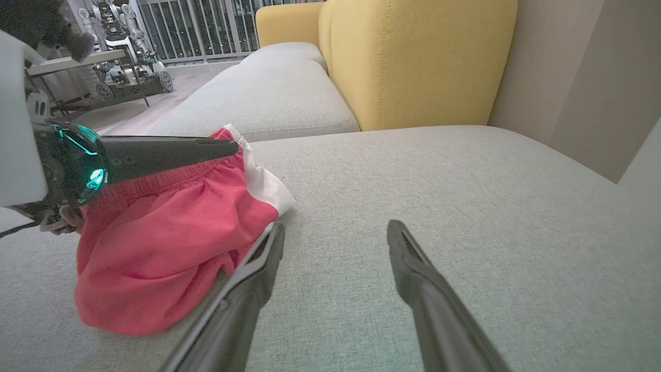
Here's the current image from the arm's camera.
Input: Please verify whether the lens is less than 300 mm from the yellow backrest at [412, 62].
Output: no
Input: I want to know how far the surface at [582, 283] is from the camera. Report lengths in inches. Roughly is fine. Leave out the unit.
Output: 8
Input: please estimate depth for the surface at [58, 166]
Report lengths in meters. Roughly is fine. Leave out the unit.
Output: 0.14
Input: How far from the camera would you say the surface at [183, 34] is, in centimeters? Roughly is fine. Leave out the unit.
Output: 335
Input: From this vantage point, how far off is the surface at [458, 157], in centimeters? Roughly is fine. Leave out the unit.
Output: 36
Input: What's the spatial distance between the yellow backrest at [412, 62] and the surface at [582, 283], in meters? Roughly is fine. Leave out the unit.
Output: 0.48
